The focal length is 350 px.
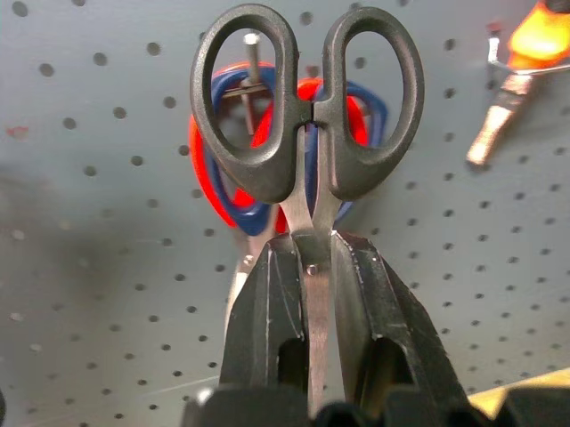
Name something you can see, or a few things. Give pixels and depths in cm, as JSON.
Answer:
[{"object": "black scissors", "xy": [301, 113], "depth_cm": 9.3}]

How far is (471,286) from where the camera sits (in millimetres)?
245

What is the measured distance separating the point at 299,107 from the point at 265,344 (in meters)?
0.06

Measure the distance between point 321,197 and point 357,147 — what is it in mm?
17

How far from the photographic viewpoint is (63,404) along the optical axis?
0.24 metres

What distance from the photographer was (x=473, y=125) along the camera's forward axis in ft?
0.64

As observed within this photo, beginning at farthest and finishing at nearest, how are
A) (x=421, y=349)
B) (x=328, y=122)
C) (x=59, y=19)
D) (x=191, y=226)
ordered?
1. (x=191, y=226)
2. (x=59, y=19)
3. (x=328, y=122)
4. (x=421, y=349)

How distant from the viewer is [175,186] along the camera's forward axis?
18.5 centimetres

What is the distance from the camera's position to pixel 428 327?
6.9 cm

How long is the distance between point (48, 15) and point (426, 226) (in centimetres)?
22.3

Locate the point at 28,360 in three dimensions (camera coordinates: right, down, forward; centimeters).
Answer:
(-16.3, 9.3, 22.0)

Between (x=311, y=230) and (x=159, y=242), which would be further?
(x=159, y=242)

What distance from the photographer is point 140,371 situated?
0.23 metres

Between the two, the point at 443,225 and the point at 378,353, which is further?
the point at 443,225

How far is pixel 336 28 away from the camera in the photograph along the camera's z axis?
9.3 centimetres

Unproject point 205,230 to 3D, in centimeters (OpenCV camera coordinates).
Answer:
(-4.4, 0.9, 19.7)

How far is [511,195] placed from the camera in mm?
218

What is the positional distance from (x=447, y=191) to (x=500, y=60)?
2.93 inches
